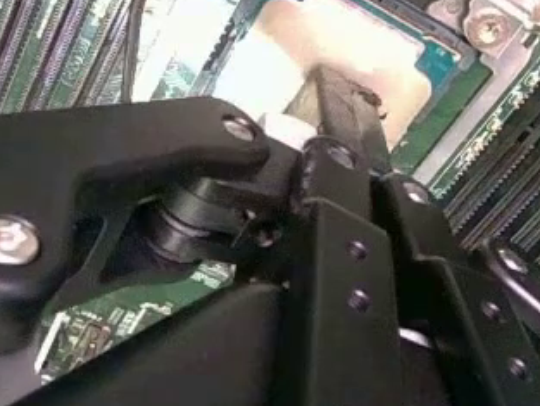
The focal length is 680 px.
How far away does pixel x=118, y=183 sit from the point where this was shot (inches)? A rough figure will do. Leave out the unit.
4
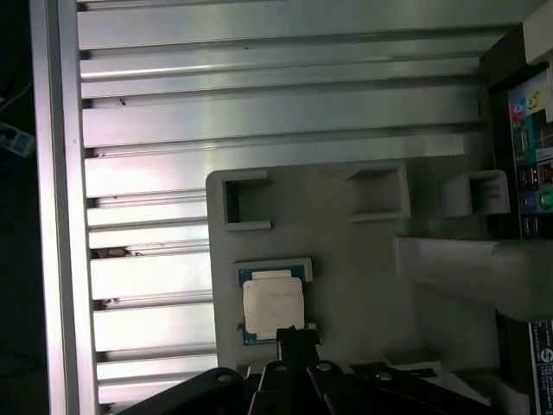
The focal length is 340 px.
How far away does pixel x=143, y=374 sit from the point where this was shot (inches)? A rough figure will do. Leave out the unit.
10
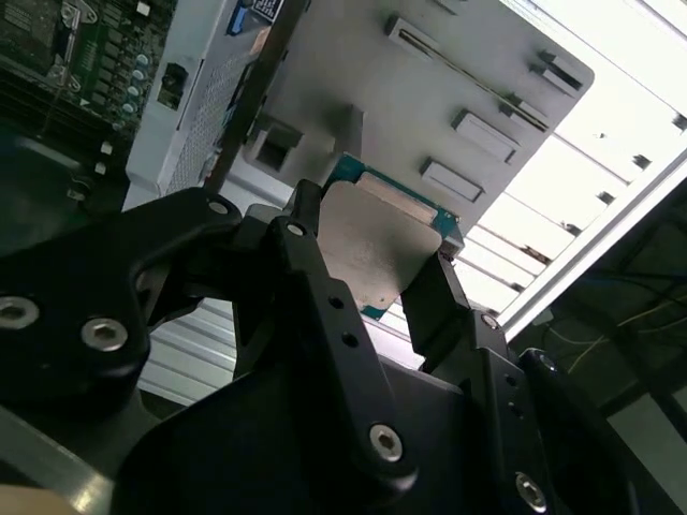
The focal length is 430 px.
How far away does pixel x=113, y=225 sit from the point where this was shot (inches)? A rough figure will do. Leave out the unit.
3
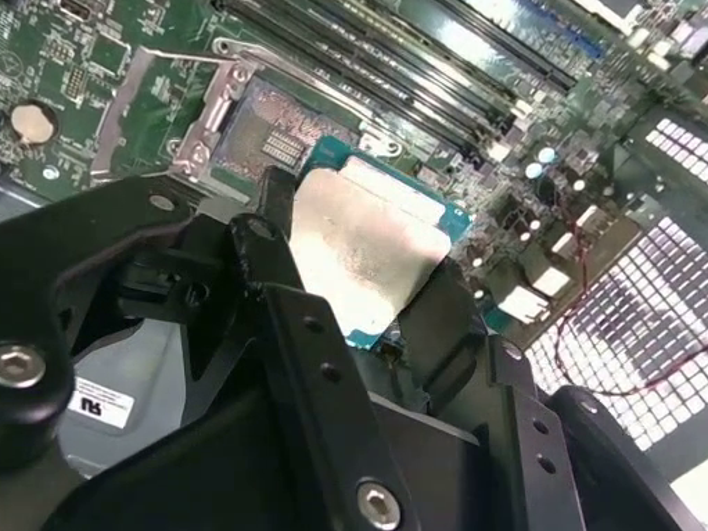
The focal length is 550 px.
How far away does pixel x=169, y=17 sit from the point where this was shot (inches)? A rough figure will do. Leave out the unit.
10
